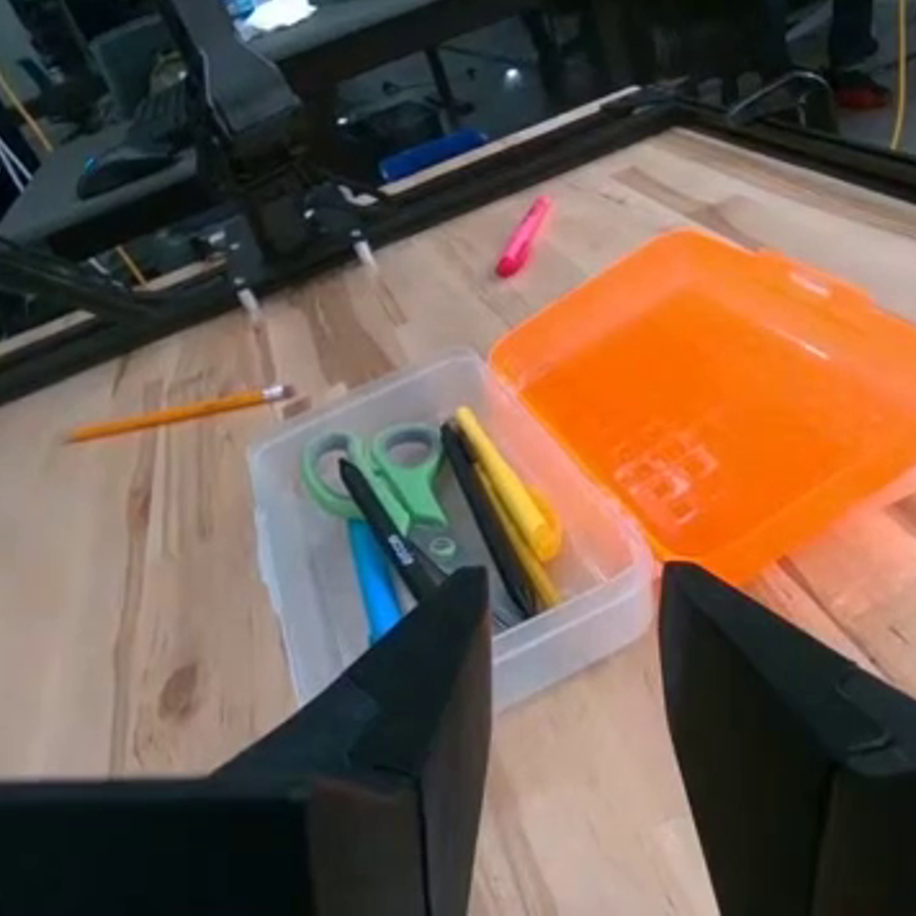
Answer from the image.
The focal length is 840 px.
depth to the blue pen seen at (376, 582) - 13.6 inches
sideways move to the scissors - left 2.0 inches
the blue pen seen at (376, 582) L-R distance from jaws - left 2.3 inches
remaining stroke from the jaw tips to the scissors - 10.6 inches
TCP lateral offset to the lid - right 4.2 inches
